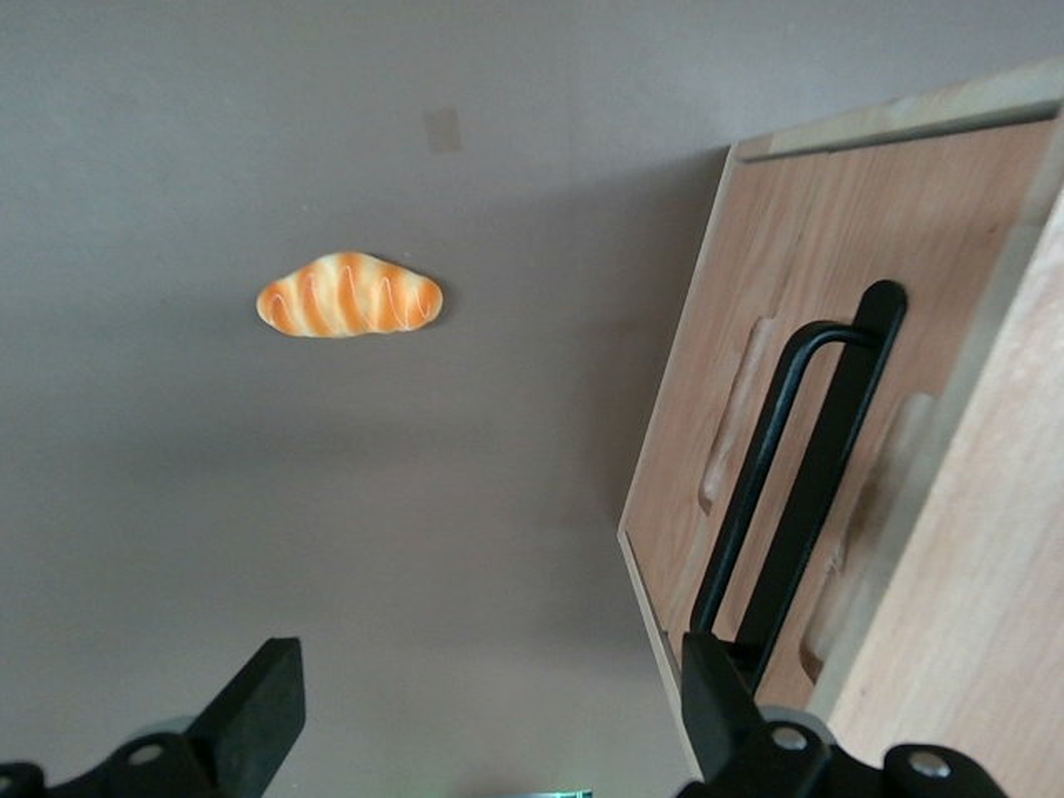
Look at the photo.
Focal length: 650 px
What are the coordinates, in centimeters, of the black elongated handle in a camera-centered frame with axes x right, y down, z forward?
(12.4, 3.4, 29.4)
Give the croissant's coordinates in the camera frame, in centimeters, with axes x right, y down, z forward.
(-13.5, -8.3, 47.0)
